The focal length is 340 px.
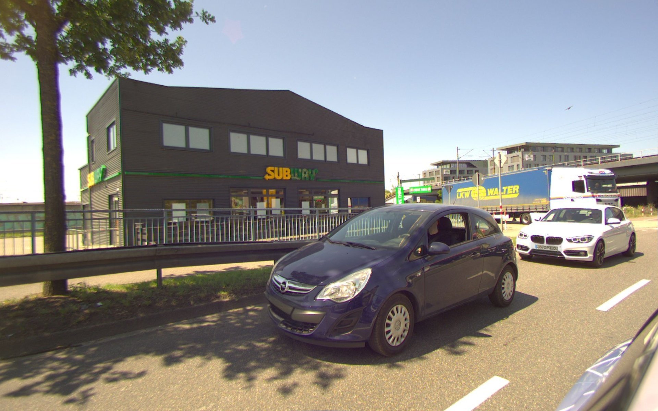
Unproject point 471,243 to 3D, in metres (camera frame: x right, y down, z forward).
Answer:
(1.85, 0.50, 4.27)

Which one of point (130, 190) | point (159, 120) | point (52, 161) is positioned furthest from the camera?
point (159, 120)

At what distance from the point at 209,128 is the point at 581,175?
2281 cm

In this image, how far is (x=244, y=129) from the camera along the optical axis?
1816 centimetres

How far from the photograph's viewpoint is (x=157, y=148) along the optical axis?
1507 cm

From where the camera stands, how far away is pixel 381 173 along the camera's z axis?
26.0 metres

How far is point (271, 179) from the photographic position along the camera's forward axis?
62.9 ft

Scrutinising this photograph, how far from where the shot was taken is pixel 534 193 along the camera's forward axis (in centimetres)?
2542

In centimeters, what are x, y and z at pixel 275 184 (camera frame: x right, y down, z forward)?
(-279, -96, 1937)

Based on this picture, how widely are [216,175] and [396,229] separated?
13.2 meters

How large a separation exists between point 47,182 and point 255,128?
14.7 meters

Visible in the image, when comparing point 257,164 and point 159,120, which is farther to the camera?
point 257,164

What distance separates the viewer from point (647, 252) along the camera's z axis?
9.82 m

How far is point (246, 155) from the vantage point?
18.1 meters

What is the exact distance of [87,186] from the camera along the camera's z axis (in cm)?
1877

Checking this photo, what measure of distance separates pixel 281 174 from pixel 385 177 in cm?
998

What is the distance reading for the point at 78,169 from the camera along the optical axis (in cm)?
2179

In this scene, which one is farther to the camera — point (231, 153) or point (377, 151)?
point (377, 151)

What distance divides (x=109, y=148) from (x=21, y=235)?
107 ft

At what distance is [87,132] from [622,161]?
5826cm

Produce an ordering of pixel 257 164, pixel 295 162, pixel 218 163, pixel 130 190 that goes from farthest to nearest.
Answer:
1. pixel 295 162
2. pixel 257 164
3. pixel 218 163
4. pixel 130 190

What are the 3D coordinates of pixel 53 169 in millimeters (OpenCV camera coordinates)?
(-3470, -391, 4350)

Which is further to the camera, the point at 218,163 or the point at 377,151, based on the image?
the point at 377,151
